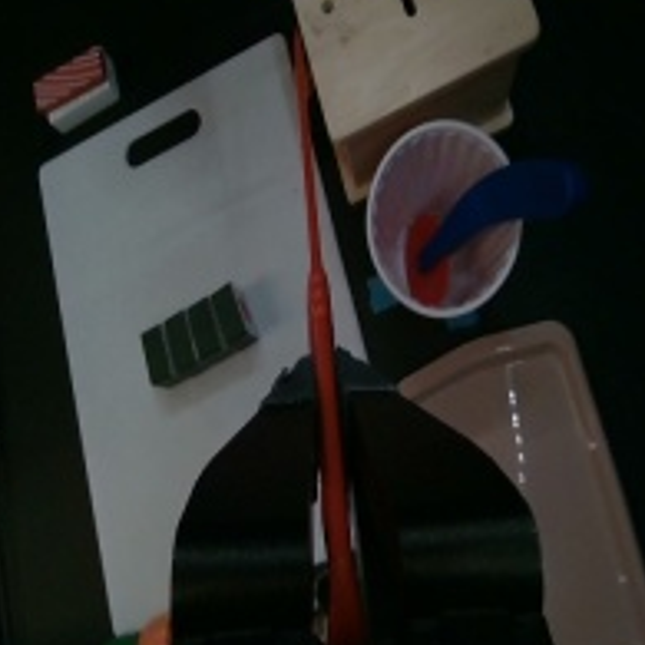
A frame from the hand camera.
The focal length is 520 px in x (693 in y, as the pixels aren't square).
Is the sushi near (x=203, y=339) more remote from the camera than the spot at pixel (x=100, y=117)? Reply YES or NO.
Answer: NO
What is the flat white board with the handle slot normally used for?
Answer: Cutting
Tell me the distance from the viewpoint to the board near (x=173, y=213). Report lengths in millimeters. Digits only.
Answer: 503
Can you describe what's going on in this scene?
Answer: A black gripper holds a long, thin red object over a dark tabletop. A white cutting board with a dark green block on it lies to the left, and a small red-and-white striped block sits near its top corner. On the right are a wooden box, a white cup with a blue-handled utensil in it, and a pinkish plastic container.
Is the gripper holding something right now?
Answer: Yes
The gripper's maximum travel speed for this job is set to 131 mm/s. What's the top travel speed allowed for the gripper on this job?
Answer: 131 mm/s
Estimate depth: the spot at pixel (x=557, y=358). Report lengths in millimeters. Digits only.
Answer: 426
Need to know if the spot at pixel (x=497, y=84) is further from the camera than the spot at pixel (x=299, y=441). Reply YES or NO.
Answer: YES
